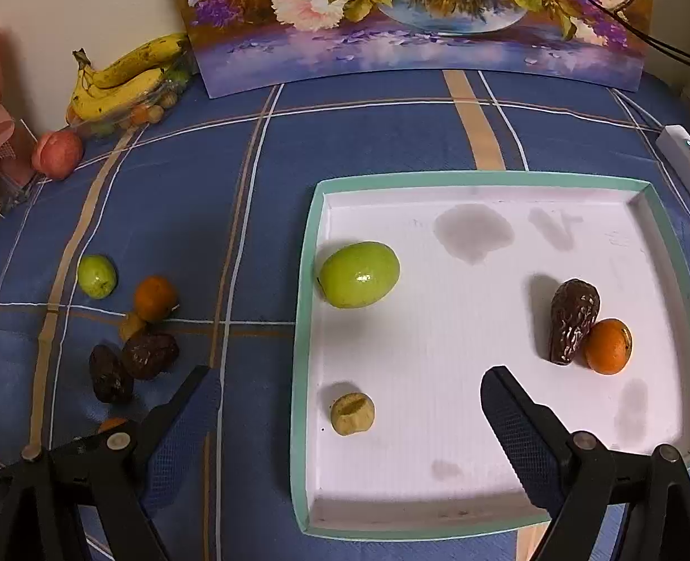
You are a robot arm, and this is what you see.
> Need to know if the surface at (583,82) is further from the camera than the surface at (376,286). Answer yes or no.
Yes
> depth of the blue cloth at (378,137)
Use cm.
28.8 cm
> Ranking the surface at (156,120) and the surface at (429,547) by distance from the camera, which comes out farther?
The surface at (156,120)
> Could you estimate how far the surface at (524,423) is from the camera, in cm?
7.6 cm
> What's the z-distance of the surface at (341,73) from the camera, in cm?
34.6 cm
> Between the surface at (524,423) and the blue cloth at (378,137), what's the distance, in cm?
27.0 cm
> The surface at (376,286) from the surface at (213,153), distance, in cm?
23.3 cm
